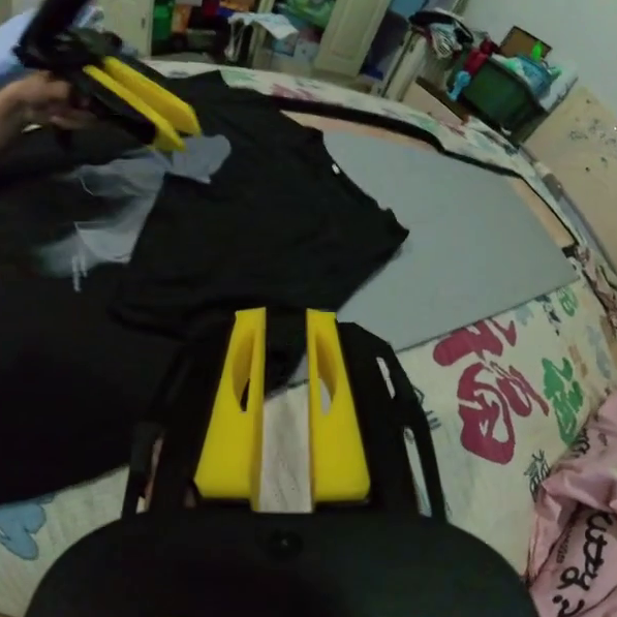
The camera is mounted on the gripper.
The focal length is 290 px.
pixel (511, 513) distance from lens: 0.412 m
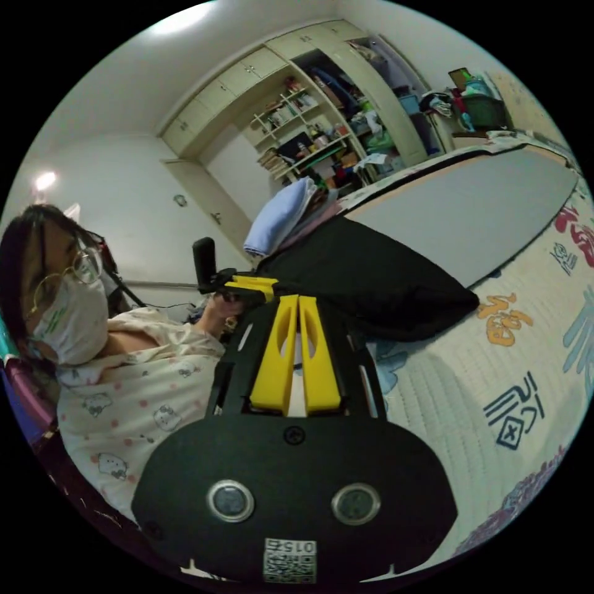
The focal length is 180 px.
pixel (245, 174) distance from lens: 4.262 m
